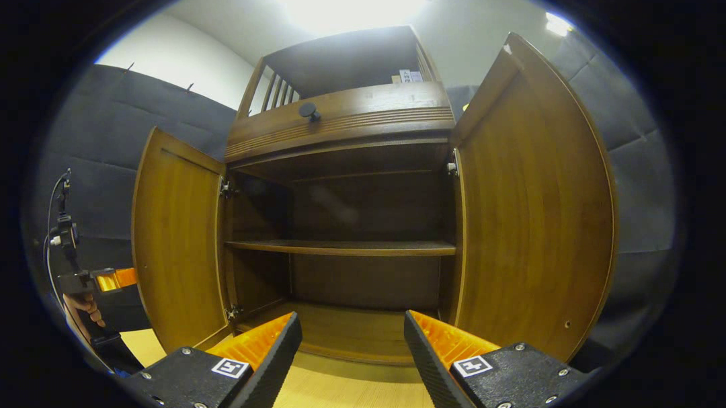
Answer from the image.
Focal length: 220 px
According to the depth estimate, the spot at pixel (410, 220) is 68.2 centimetres from the camera.
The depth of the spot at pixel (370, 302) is 69.5 centimetres.
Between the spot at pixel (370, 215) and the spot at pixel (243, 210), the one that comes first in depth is the spot at pixel (243, 210).
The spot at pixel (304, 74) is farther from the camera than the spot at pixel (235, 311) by 33.1 centimetres.
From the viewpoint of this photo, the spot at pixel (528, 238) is 14.5 centimetres away.
